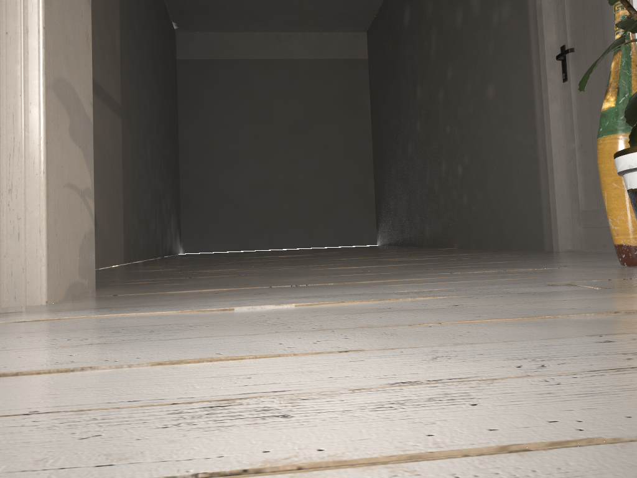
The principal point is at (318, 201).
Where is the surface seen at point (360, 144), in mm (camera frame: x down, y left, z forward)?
(-788, -584, 7656)

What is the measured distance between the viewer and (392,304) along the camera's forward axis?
1.08 meters

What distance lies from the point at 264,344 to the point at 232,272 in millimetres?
1703

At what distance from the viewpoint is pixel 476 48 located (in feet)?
13.3

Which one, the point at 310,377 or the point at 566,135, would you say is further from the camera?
the point at 566,135

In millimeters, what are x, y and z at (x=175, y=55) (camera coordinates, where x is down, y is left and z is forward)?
(-1940, 1903, 7304)

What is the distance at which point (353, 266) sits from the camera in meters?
2.51

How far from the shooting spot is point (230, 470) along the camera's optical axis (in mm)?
327

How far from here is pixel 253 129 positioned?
24.6ft

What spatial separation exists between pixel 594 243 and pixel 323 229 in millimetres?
4798

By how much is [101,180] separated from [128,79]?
4.05ft

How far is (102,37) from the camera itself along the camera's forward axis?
12.0 feet

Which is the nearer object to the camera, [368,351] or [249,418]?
[249,418]

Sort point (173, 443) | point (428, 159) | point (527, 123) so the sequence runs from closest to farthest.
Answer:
point (173, 443) < point (527, 123) < point (428, 159)

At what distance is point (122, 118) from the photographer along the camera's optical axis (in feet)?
13.6

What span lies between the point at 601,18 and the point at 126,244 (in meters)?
3.42

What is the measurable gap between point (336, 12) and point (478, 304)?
21.5 feet

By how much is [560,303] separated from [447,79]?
3.95 metres

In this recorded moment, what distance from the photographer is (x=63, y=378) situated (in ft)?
1.91

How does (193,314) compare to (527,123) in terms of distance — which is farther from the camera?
(527,123)

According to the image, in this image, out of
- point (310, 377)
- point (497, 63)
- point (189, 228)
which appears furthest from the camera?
point (189, 228)

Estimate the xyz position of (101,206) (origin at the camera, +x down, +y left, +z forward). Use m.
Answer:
(0.04, 1.37, 3.47)

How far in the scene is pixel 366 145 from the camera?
7669mm
